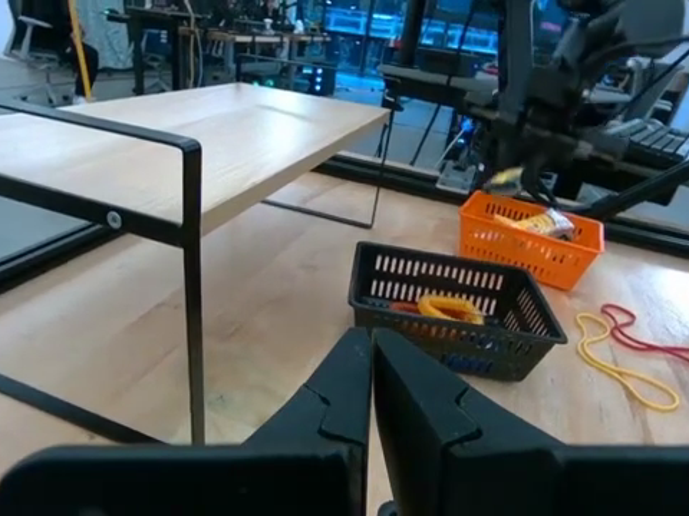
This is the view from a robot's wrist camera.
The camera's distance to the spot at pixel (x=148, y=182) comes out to 22.5 cm.
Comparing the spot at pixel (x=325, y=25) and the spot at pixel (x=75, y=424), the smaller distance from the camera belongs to the spot at pixel (x=75, y=424).
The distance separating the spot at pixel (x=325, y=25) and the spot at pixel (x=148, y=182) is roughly 406.2 cm.
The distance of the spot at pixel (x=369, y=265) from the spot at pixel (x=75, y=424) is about 25.8 cm.
